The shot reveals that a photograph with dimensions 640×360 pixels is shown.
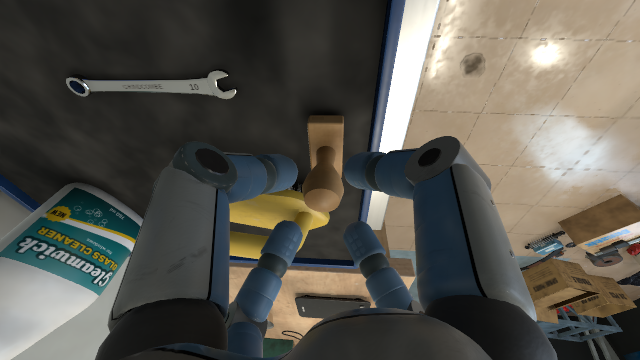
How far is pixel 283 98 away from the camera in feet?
0.645

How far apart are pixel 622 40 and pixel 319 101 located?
149.8 cm

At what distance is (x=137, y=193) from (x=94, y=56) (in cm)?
16.9

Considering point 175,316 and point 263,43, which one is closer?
point 175,316

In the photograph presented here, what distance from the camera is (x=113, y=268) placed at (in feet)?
0.949

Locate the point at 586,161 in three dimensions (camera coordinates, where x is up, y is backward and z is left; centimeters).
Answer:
(10.5, -134.1, -151.3)

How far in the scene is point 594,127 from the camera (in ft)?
3.933

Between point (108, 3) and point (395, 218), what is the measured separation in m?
1.857

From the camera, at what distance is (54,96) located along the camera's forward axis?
21.1 cm

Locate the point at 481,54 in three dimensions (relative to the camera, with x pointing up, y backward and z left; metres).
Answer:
(0.536, -1.010, -0.690)

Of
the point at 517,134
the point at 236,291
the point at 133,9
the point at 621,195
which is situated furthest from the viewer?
the point at 621,195

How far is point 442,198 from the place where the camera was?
6.6 centimetres

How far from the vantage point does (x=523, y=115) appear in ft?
3.877

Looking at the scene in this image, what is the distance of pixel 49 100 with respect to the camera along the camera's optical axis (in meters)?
0.214

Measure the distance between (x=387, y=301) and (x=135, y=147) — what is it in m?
0.275

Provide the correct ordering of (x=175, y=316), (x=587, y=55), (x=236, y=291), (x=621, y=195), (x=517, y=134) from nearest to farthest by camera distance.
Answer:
1. (x=175, y=316)
2. (x=236, y=291)
3. (x=587, y=55)
4. (x=517, y=134)
5. (x=621, y=195)

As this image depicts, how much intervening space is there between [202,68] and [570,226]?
237.6 centimetres

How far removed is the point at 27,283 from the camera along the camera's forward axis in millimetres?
222

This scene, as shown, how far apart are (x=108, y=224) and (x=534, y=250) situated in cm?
262.7

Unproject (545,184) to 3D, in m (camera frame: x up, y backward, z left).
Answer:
(-0.028, -1.479, -1.411)

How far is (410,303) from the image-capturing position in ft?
0.417

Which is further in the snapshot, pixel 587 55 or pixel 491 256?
pixel 587 55

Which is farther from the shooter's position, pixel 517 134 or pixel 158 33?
pixel 517 134
